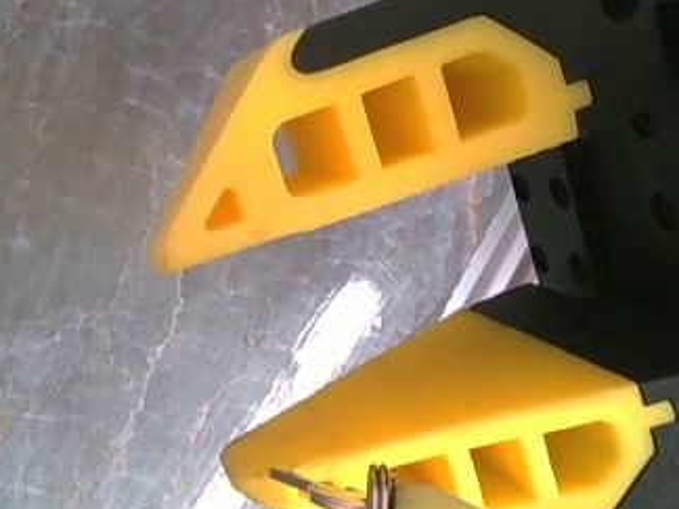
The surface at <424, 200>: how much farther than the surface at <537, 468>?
approx. 10.1 inches
